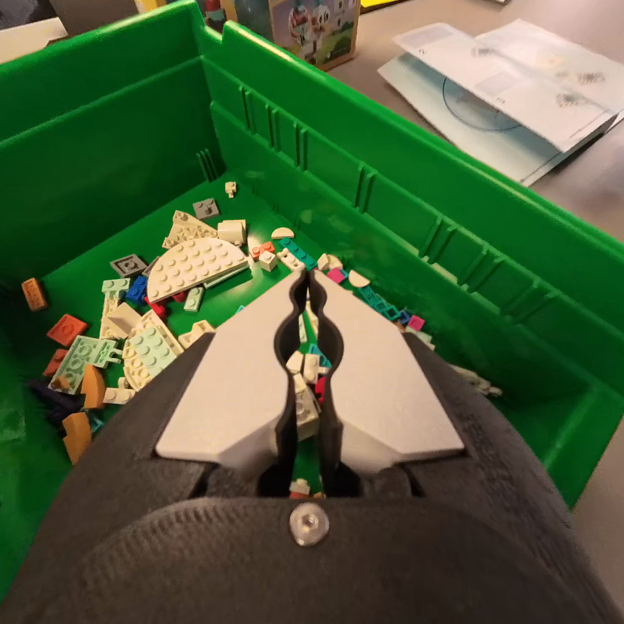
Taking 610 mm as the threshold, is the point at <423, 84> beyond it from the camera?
no
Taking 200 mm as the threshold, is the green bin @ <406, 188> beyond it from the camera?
no
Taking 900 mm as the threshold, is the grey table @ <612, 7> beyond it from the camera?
no
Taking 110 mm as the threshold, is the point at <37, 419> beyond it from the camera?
yes
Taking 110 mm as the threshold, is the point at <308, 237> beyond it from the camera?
yes
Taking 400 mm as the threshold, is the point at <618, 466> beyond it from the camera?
no
